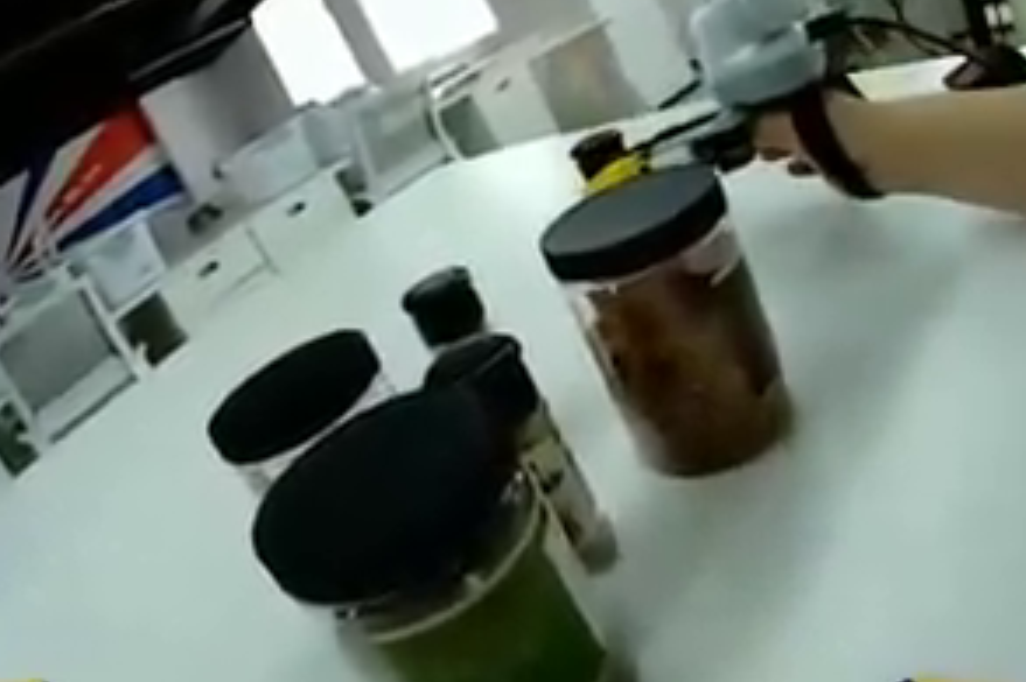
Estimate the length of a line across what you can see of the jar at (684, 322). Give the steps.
Real span ≈ 7.5 cm
Opposite edges: (596, 358), (755, 294)
Span in pixels = √((755 − 596)² + (358 − 294)²) = 171 px
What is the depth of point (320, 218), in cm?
270.5
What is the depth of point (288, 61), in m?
6.018
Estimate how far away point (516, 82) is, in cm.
324.1
